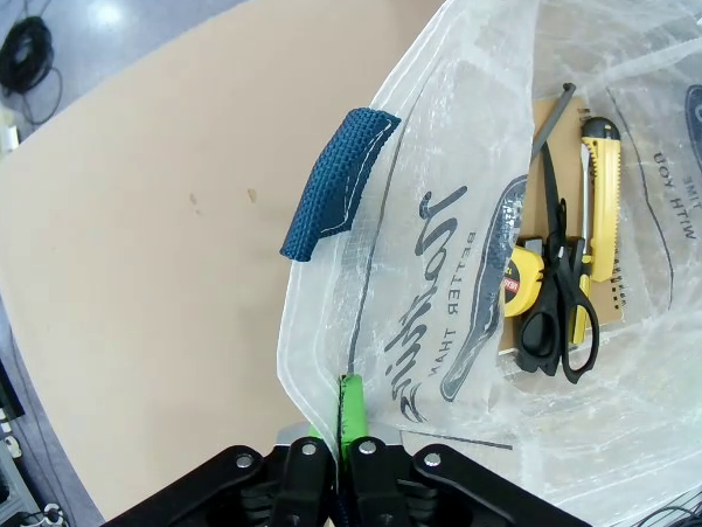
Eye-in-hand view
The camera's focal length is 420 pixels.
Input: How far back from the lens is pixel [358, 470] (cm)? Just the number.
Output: 9.2
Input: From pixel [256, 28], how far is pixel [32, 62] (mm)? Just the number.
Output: 1501
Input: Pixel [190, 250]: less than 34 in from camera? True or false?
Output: True.
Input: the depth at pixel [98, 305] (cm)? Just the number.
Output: 37.5
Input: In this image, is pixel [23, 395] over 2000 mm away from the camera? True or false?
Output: False.
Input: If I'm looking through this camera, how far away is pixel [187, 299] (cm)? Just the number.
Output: 37.2
